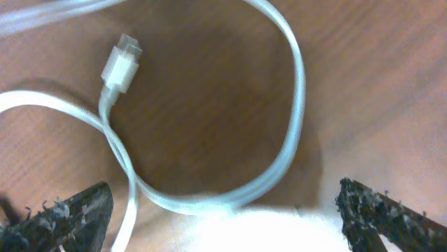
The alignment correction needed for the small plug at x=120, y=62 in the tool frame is five centimetres left and five centimetres up.
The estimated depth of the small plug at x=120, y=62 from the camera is eleven centimetres.
